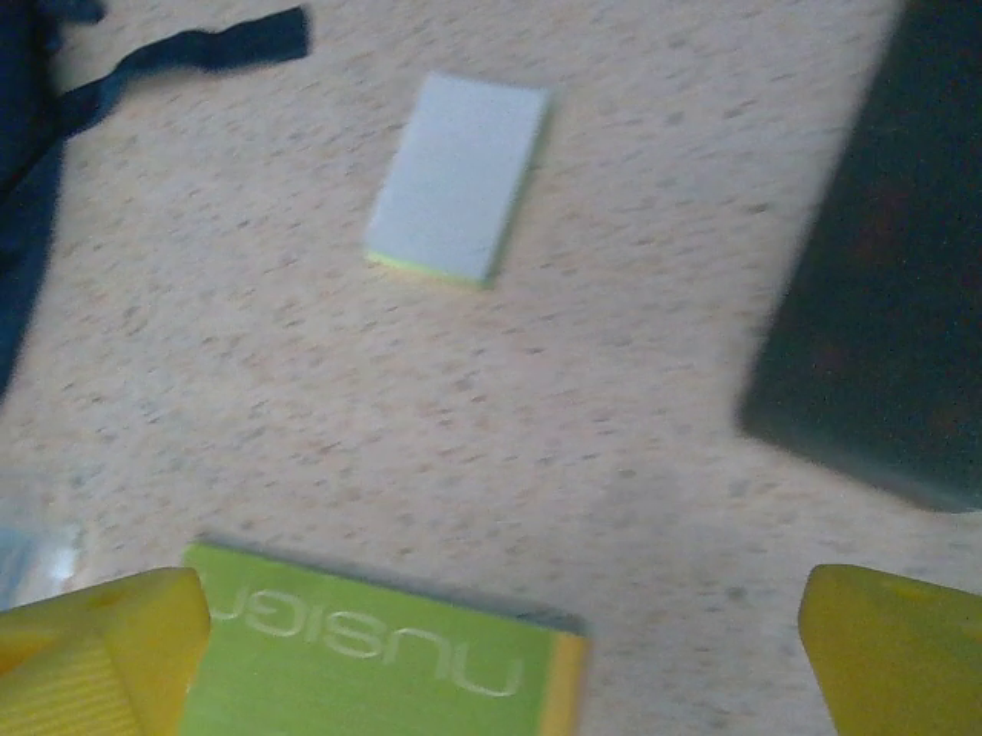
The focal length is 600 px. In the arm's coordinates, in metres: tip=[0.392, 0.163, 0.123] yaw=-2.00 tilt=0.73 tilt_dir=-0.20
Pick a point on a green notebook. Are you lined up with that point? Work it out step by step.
Green notebook: at (318, 652)
Where the gripper would land if it went straight down: (567, 560)
Error right in the picture ≈ -0.085 m
Error up in the picture ≈ -0.030 m
Picture right, in the arm's axes = (cos(yaw), sin(yaw)) = (cos(-2.00), sin(-2.00)) = (-0.416, -0.909)
Picture up, in the arm's axes = (-sin(yaw), cos(yaw)) = (0.909, -0.416)
Move = error right × picture right + error up × picture up = -0.085 × (-0.416, -0.909) + (-0.030) × (0.909, -0.416) = (0.008, 0.090) m
Goal = tip + move = (0.392, 0.163) + (0.008, 0.090) = (0.400, 0.253) m
Distance to move = √(0.008² + 0.090²) = 0.090 m
Lined up (within 0.02 m)? 0.090 ≥ 0.02, so no
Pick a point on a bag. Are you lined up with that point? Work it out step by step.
Bag: at (39, 118)
Where the gripper would land if it went straight down: (567, 560)
Error right in the picture ≈ -0.236 m
Error up in the picture ≈ 0.196 m
Picture right, in the arm's axes = (cos(yaw), sin(yaw)) = (cos(-2.00), sin(-2.00)) = (-0.416, -0.909)
Picture up, in the arm's axes = (-sin(yaw), cos(yaw)) = (0.909, -0.416)
Move = error right × picture right + error up × picture up = -0.236 × (-0.416, -0.909) + 0.196 × (0.909, -0.416) = (0.276, 0.133) m
Goal = tip + move = (0.392, 0.163) + (0.276, 0.133) = (0.668, 0.296) m
Distance to move = √(0.276² + 0.133²) = 0.306 m
Lined up (within 0.02 m)? 0.306 ≥ 0.02, so no
